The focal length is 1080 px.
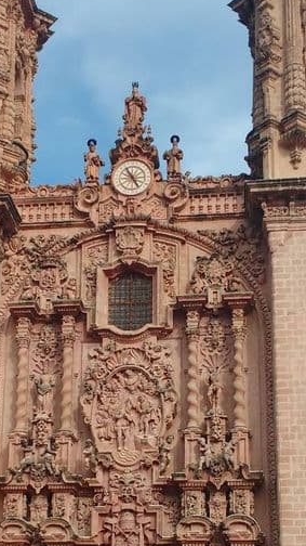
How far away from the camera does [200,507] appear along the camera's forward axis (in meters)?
23.9

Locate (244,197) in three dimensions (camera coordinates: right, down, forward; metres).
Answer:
(2.32, -1.88, 27.85)

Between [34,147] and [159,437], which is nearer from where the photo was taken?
[159,437]

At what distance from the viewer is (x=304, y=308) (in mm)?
25409

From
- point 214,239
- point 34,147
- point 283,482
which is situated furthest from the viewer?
point 34,147

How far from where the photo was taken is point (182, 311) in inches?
1053

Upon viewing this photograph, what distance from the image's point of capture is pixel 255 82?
29621mm

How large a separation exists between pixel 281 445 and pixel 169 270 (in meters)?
5.75

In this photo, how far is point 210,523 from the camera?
23798 mm

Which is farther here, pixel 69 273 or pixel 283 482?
pixel 69 273

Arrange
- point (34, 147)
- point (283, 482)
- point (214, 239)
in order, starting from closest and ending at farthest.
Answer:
1. point (283, 482)
2. point (214, 239)
3. point (34, 147)

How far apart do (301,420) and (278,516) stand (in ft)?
7.17

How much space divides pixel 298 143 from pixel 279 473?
846 centimetres

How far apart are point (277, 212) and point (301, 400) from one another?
15.6ft

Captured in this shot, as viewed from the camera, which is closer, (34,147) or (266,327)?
(266,327)

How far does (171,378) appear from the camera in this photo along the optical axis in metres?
26.0

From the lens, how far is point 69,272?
91.3 feet

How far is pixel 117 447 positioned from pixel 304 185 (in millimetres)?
7641

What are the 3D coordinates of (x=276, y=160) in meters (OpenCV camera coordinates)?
(3.03, -2.73, 27.25)

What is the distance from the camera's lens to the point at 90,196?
28604 mm

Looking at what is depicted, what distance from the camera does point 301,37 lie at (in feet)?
95.0

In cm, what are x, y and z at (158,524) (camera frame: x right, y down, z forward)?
(13, 573, 2433)

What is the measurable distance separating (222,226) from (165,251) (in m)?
1.57
